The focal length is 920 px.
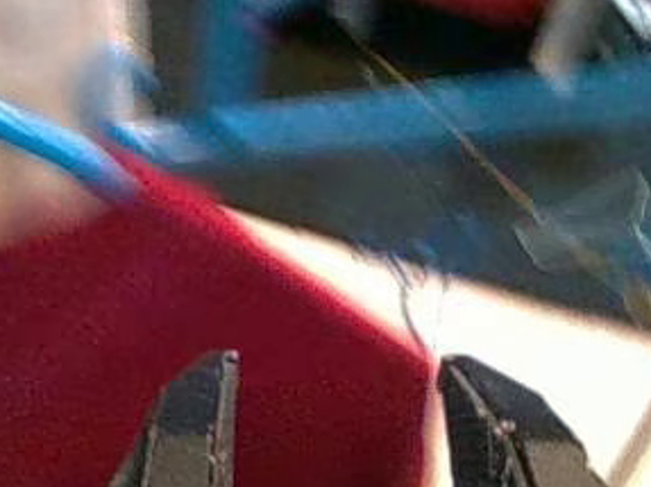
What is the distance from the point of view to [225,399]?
95mm

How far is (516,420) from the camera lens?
0.092 m

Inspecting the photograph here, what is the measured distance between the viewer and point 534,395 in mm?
100

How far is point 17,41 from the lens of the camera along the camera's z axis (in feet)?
1.438

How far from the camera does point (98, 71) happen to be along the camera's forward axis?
0.469 meters
